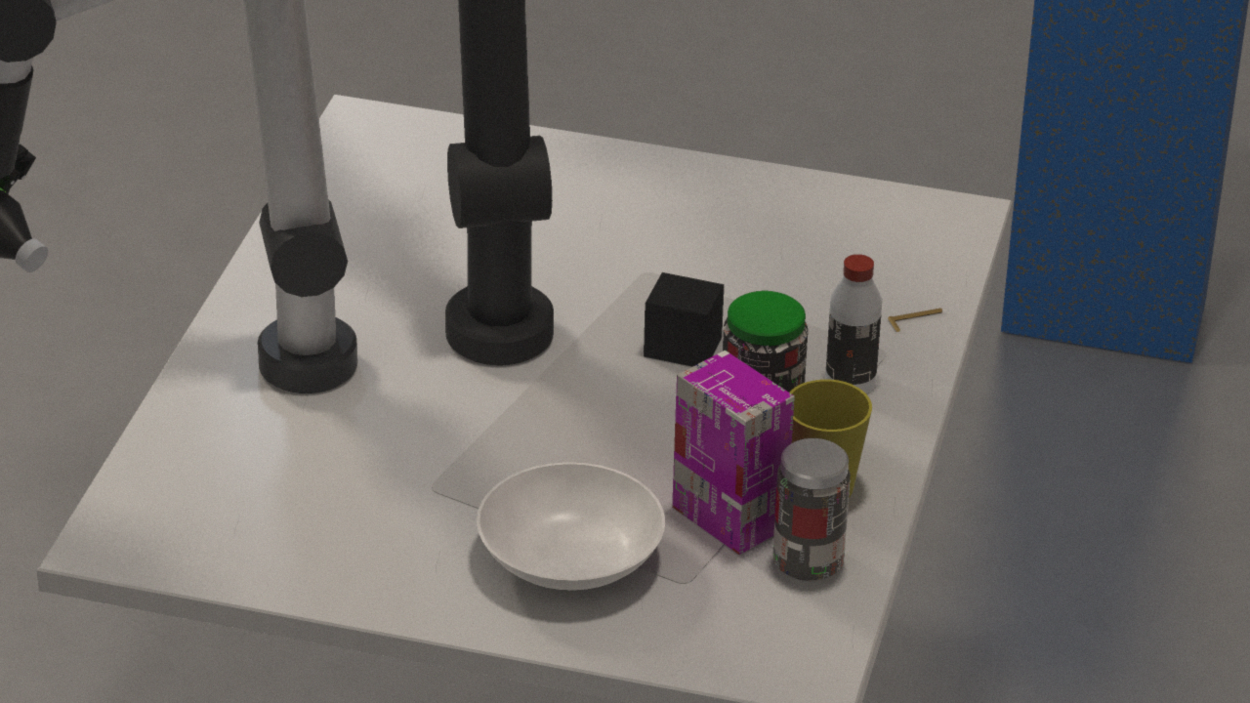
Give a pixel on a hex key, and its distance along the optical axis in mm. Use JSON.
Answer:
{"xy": [912, 315], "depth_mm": 3624}

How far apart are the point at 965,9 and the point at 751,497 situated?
250.0cm

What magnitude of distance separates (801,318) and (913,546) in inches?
46.81

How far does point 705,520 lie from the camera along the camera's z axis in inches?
130.92

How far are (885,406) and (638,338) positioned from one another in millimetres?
270

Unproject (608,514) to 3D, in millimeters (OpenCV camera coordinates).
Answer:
(-15, 155, 3330)

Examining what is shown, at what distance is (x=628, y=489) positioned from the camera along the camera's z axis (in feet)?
10.913

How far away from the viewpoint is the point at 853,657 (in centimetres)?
319.1

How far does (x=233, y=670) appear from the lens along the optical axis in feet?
14.113

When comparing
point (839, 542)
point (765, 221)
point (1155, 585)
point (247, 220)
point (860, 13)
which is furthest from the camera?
point (860, 13)

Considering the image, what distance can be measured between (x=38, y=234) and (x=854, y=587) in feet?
6.952

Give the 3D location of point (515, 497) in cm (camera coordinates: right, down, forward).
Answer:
(-10.4, 13.9, 332.4)

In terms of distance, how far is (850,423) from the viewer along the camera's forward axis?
3377 mm

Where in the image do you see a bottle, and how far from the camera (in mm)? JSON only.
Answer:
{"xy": [854, 325], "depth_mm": 3461}

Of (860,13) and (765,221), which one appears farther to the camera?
(860,13)

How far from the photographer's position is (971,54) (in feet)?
18.125

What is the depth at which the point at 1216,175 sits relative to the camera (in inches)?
184.06

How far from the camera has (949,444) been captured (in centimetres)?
470.0

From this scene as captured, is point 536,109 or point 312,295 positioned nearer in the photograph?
point 312,295
